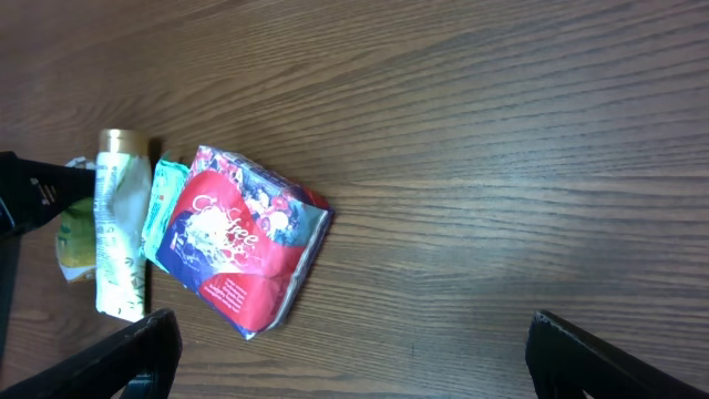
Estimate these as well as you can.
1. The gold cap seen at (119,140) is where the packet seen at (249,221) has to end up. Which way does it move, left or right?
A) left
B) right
A) left
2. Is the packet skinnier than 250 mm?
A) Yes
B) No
A) Yes
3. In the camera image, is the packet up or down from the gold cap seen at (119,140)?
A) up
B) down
B) down
